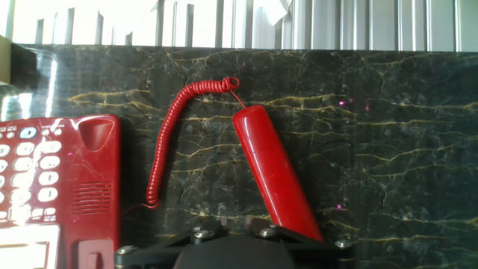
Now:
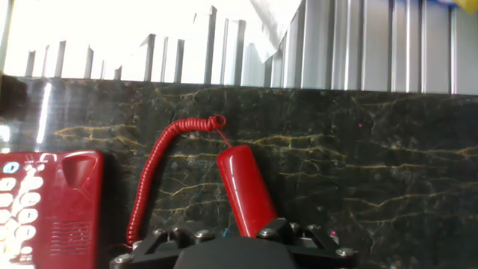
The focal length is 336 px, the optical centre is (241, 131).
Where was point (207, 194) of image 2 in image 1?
[223, 155]
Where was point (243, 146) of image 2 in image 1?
[257, 107]
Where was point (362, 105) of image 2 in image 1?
[371, 65]
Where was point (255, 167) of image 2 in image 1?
[271, 125]
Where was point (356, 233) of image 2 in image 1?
[369, 187]
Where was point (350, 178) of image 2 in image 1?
[362, 135]
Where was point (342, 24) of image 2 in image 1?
out of view
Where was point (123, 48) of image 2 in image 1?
[133, 14]
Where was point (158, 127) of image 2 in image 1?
[172, 91]
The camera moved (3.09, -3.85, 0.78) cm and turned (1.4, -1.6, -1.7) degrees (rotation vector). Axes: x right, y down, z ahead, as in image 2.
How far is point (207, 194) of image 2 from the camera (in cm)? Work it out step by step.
Match in image 1: (223, 155)
Lens distortion: small
With the camera's turn undone = (223, 155) rotated by (-1.4, 1.6, 1.7) degrees = (232, 163)
Shift in y = 163 - 194 = -31 px
Pixels from centre = 163 - 131 = 32 px
Depth = (focal length * move down - pixels from centre * move ahead) / shift = (336 * (-3.85) - 32 * 0.78) / (-31) = (-1293.6 - 24.96) / (-31) = -1318.56 / (-31) = 42.5 cm
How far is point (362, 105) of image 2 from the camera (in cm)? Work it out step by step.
Match in image 1: (371, 65)
Lens distortion: small
With the camera's turn undone = (371, 65) rotated by (-1.4, 1.6, 1.7) degrees = (383, 77)
Shift in y = 77 - 105 = -28 px
Pixels from centre = 77 - 131 = -54 px
Depth = (focal length * move down - pixels from centre * move ahead) / shift = (336 * (-3.85) - (-54) * 0.78) / (-28) = (-1293.6 - (-42.12)) / (-28) = -1251.48 / (-28) = 44.7 cm
